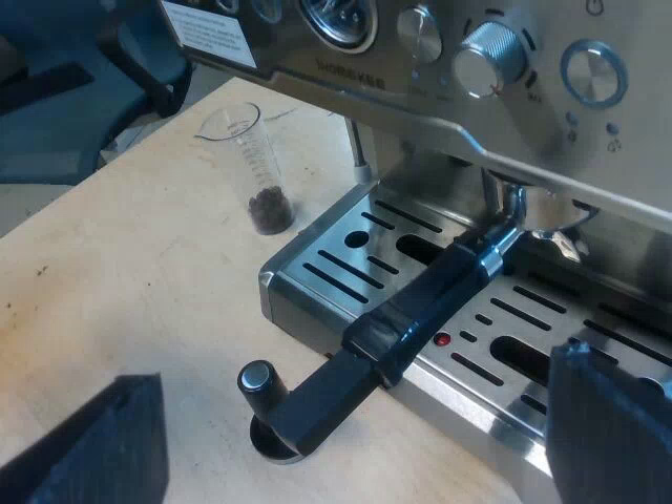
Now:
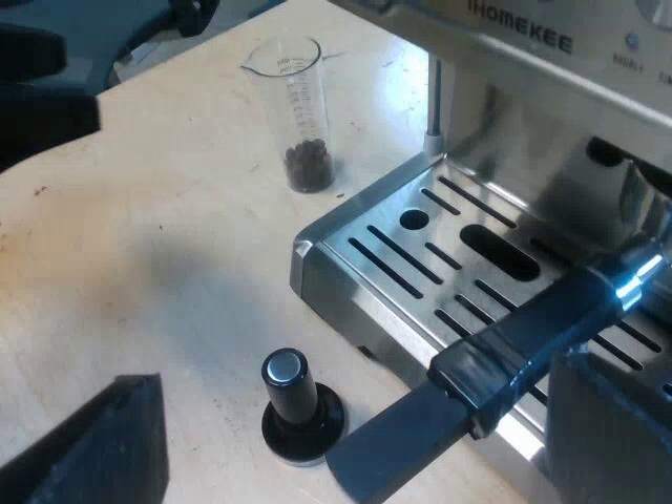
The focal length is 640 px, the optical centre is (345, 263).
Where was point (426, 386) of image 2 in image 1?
[341, 354]
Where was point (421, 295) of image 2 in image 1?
[367, 300]
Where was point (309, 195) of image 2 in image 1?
[274, 236]
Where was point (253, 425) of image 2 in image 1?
[244, 437]
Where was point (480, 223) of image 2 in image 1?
[412, 233]
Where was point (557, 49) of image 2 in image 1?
[376, 88]
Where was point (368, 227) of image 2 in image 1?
[318, 252]
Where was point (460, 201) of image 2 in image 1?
[394, 217]
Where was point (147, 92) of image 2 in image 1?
[126, 172]
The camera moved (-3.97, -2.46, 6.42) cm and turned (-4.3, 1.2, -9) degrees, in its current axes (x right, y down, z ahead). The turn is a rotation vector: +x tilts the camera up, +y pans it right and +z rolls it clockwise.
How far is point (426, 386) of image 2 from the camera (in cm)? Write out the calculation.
In image 1: (341, 354)
Lens distortion: small
With the camera's turn undone = (341, 354) rotated by (4.3, -1.2, 9) degrees = (317, 303)
Shift in x = 317 - 426 = -109 px
Pixels from centre = 317 - 345 = -28 px
Depth = (focal length * move right - pixels from centre * move ahead) / shift = (640 * (-3.97) - (-28) * 6.42) / (-109) = (-2540.8 - (-179.76)) / (-109) = -2361.04 / (-109) = 21.7 cm
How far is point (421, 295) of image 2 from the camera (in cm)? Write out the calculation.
In image 1: (367, 300)
Lens distortion: small
With the camera's turn undone = (367, 300) rotated by (4.3, -1.2, 9) degrees = (351, 254)
Shift in x = 351 - 421 = -70 px
Pixels from centre = 351 - 345 = 6 px
Depth = (focal length * move right - pixels from centre * move ahead) / shift = (640 * (-3.97) - 6 * 6.42) / (-70) = (-2540.8 - 38.52) / (-70) = -2579.32 / (-70) = 36.8 cm
